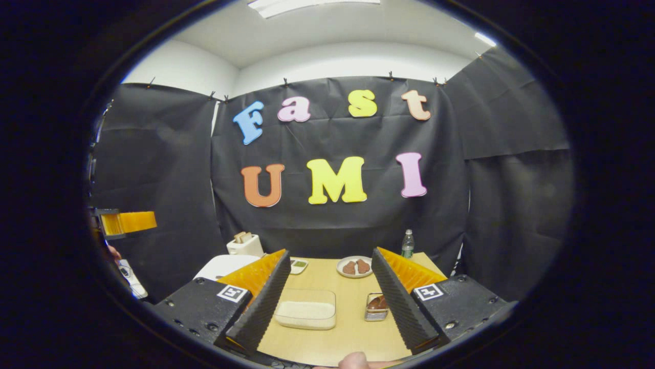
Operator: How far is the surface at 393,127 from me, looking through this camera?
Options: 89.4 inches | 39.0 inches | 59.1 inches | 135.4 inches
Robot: 39.0 inches
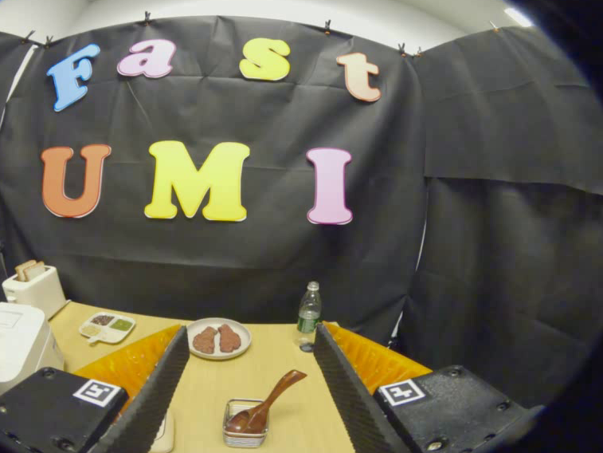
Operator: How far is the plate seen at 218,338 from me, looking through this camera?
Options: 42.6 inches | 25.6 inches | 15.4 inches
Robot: 25.6 inches
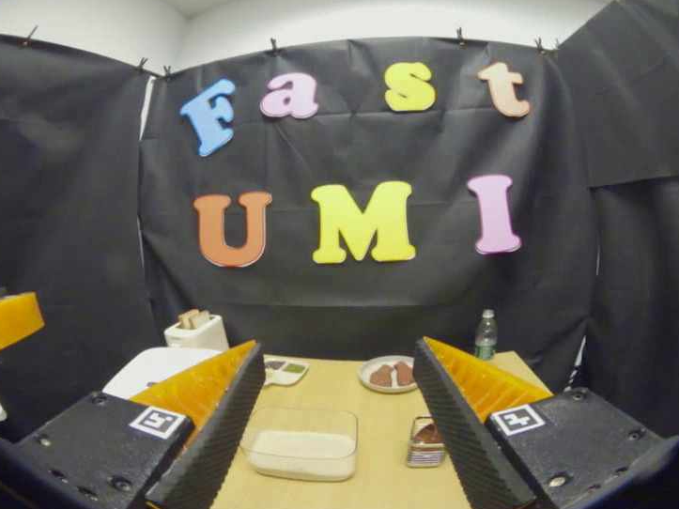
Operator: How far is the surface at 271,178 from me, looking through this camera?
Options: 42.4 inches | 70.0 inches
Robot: 42.4 inches
